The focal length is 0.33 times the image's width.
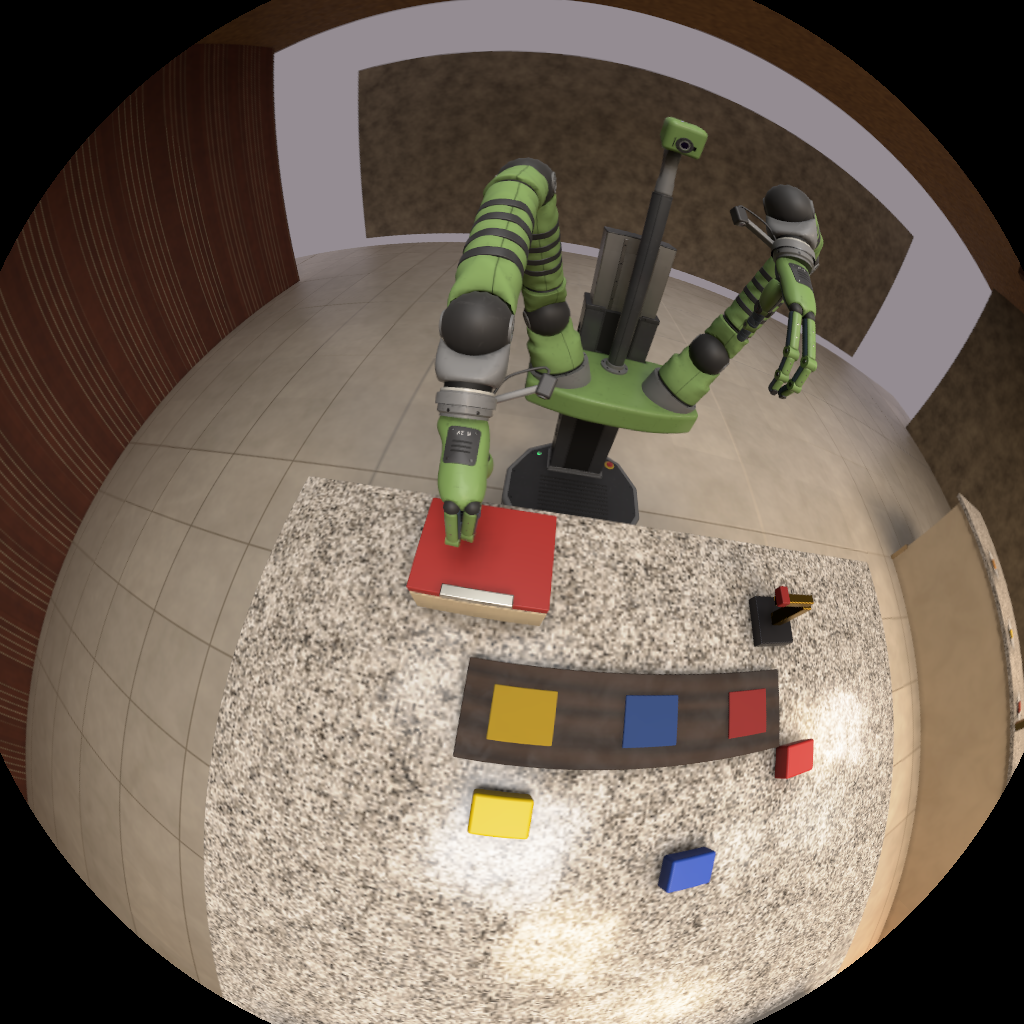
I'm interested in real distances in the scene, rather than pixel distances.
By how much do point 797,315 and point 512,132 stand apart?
7.612 metres

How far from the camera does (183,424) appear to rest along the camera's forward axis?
6.462 feet

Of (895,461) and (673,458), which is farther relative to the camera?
(895,461)

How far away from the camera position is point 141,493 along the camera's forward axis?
5.089ft

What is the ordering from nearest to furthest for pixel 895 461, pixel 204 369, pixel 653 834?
pixel 653 834 < pixel 204 369 < pixel 895 461

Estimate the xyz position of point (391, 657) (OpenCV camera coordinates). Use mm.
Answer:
(-168, 202, 425)

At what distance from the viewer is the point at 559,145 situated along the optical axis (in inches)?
144.12

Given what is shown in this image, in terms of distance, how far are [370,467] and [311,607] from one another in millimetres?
1499

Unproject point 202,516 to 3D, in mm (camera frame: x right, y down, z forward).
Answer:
(-1949, 28, 1523)

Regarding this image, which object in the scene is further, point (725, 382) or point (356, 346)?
point (725, 382)

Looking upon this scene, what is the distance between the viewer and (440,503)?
1.560 feet

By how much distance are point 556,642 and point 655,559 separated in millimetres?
225

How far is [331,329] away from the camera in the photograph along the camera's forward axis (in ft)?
9.053

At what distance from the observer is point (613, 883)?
250 mm

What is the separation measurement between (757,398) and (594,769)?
11.905 feet

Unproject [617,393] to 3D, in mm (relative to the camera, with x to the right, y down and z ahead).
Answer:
(299, -335, 894)

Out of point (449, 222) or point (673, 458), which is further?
point (449, 222)

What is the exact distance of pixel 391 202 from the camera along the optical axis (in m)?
4.831

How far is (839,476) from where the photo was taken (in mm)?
2217

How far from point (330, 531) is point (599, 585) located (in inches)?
17.80

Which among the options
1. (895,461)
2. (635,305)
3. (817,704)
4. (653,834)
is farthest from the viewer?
(895,461)

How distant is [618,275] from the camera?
31.01 inches

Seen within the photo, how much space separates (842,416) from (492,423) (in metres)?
4.788
